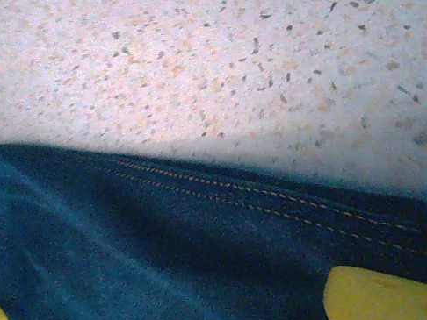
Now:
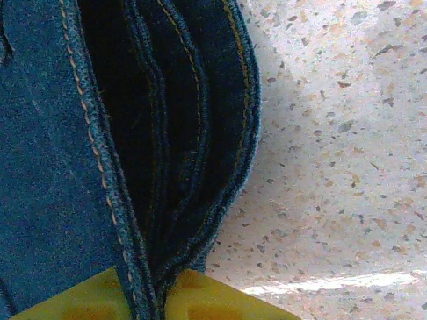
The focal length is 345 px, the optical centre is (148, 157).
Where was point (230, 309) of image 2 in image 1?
on the gripper
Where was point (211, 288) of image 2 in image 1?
on the gripper
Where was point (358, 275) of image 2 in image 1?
out of view
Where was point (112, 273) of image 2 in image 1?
on the gripper
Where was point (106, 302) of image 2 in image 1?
on the gripper
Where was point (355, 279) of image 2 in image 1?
out of view
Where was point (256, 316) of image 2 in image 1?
on the gripper
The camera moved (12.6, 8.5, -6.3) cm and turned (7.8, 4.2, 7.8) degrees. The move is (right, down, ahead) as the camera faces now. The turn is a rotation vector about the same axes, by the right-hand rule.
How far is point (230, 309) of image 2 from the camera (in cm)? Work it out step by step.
Same point in image 1: it moves with the camera, so can't triangulate
Depth by eye ≈ 7.0 cm
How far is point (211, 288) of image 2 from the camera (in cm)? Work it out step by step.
Same point in image 1: it moves with the camera, so can't triangulate
Depth by eye ≈ 7.7 cm
